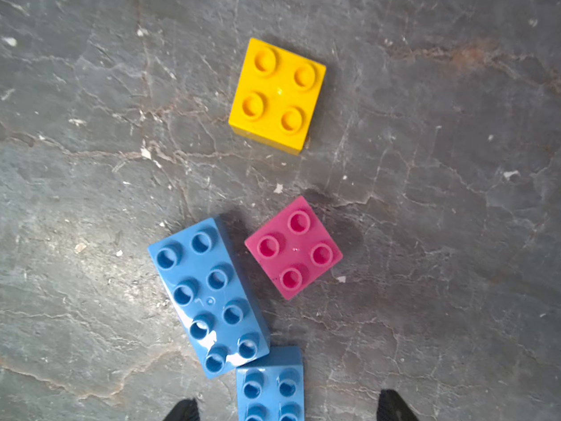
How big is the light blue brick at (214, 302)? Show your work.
True span ≈ 6.1 cm
Edge pixels: (182, 230), (242, 364)
Span in pixels = √((242 - 182)² + (364 - 230)²) = 147 px
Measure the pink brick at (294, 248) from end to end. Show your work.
True span ≈ 3.1 cm
Edge pixels: (272, 218), (317, 278)
Span in pixels = √((317 - 272)² + (278 - 218)²) = 75 px
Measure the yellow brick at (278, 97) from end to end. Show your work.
True span ≈ 3.2 cm
Edge pixels: (237, 85), (314, 108)
Span in pixels = √((314 - 237)² + (108 - 85)²) = 80 px
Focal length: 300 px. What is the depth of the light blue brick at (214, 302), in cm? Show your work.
Depth = focal length × true span / span in pixels = 300 × 6.1 / 147 = 12.4 cm
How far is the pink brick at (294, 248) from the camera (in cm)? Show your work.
Depth = focal length × true span / span in pixels = 300 × 3.1 / 75 = 12.4 cm
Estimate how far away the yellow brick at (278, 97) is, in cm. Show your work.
Depth = focal length × true span / span in pixels = 300 × 3.2 / 80 = 12.0 cm
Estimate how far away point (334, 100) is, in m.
0.14
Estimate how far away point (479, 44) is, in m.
0.14
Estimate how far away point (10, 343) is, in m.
0.15
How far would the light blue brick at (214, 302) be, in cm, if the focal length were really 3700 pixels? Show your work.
Depth = focal length × true span / span in pixels = 3700 × 6.1 / 147 = 153.5 cm
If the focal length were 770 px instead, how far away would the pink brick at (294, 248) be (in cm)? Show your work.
Depth = focal length × true span / span in pixels = 770 × 3.1 / 75 = 31.8 cm
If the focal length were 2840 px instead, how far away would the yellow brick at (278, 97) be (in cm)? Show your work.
Depth = focal length × true span / span in pixels = 2840 × 3.2 / 80 = 113.6 cm
